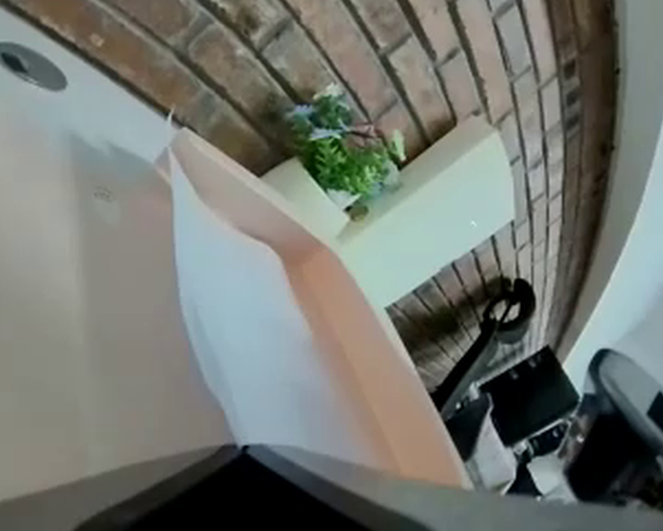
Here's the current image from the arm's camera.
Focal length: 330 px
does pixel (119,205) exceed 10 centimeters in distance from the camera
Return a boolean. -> True
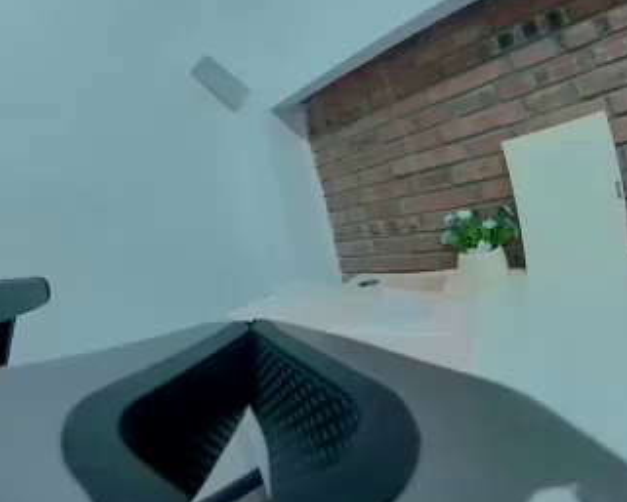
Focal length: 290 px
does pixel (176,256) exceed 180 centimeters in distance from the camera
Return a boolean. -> False
